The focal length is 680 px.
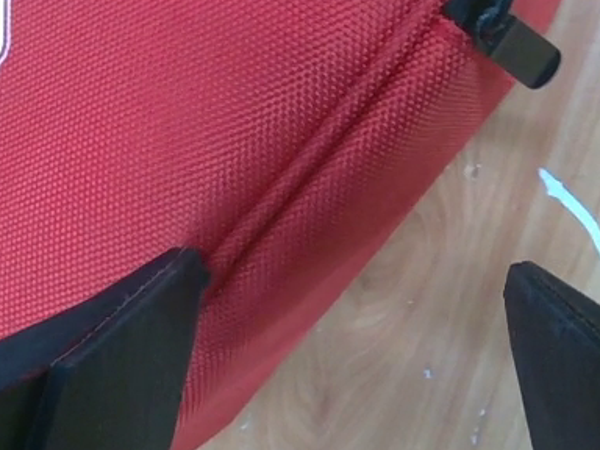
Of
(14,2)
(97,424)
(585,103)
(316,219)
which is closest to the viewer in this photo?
(97,424)

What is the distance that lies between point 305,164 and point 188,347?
0.044 metres

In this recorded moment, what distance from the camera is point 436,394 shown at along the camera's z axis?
9.00 inches

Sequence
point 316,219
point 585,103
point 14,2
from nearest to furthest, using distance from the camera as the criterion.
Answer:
1. point 316,219
2. point 14,2
3. point 585,103

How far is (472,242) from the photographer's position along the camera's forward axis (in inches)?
8.58

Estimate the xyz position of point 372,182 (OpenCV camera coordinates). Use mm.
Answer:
(15, -9, 141)

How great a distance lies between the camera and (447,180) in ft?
0.719

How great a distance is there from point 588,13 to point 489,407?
12.9cm

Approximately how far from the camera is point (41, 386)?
0.079 meters

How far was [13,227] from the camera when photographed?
0.174 m

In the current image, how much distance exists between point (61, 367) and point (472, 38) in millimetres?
91

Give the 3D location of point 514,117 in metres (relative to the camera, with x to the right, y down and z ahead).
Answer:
(0.068, -0.034, 0.208)

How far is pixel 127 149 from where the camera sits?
0.515 feet

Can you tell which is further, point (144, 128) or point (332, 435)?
point (332, 435)

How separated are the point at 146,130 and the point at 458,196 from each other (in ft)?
0.356

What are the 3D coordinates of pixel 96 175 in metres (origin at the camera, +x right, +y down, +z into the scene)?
(-0.047, -0.012, 0.162)

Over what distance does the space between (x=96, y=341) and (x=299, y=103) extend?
2.56 inches

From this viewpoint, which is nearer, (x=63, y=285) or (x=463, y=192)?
(x=63, y=285)

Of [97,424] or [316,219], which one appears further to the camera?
[316,219]

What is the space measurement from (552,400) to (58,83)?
12.9cm

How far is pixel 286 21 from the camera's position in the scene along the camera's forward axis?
13.6 cm

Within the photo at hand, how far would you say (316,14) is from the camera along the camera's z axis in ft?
0.437

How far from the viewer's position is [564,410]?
0.105 metres
